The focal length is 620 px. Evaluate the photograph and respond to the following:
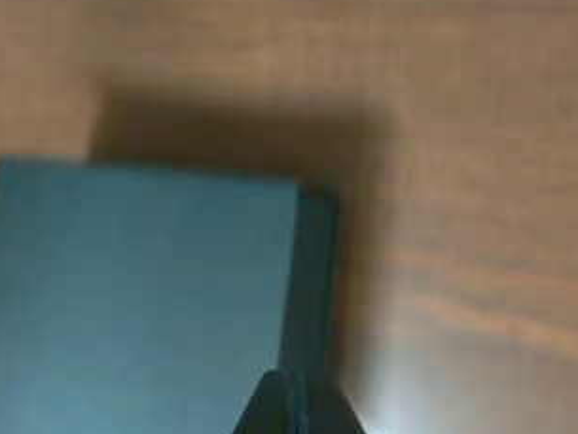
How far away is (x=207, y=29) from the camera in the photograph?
42.3cm

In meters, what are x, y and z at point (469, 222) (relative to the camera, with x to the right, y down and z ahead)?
(0.105, 0.003, 0.360)

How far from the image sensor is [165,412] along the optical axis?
0.326 meters

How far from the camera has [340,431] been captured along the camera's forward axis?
3.01 inches

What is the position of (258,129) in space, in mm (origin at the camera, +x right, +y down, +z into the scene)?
(-20, -58, 408)

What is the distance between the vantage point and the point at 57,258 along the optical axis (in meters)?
0.355

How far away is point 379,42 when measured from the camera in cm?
38.0

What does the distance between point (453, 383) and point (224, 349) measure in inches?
5.51

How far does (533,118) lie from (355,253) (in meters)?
0.131

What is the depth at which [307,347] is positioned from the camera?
349 millimetres

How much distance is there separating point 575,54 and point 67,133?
13.88 inches

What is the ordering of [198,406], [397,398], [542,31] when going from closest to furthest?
[198,406] < [542,31] < [397,398]

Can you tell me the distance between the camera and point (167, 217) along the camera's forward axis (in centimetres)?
33.1

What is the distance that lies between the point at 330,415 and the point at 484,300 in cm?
29.6

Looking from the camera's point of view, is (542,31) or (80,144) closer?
(542,31)

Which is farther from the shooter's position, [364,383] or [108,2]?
[108,2]

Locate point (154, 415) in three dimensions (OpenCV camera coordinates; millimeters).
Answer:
(-71, 105, 328)

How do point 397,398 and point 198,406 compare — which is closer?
point 198,406

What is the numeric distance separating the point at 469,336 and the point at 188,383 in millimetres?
161

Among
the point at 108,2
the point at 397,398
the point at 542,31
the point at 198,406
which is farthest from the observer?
the point at 108,2

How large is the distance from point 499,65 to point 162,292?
0.759ft

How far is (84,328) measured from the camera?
34.6 centimetres

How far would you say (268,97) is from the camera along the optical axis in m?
0.406
